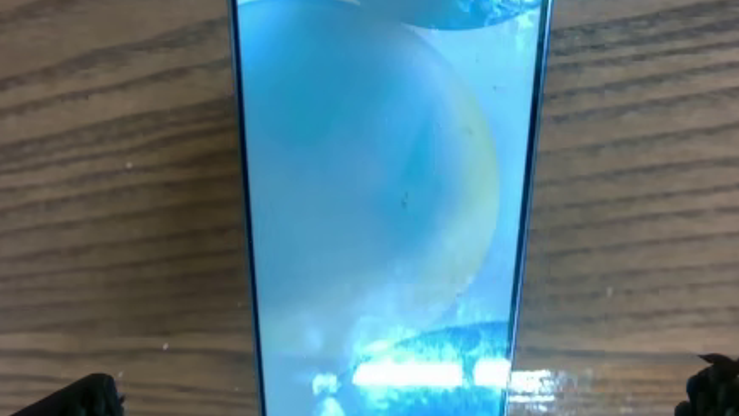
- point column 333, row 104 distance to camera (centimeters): 13.7
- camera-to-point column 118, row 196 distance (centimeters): 15.9
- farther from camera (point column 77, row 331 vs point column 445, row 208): point column 77, row 331
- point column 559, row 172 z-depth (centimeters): 14.7
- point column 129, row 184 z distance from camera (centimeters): 15.7
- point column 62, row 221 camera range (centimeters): 16.3
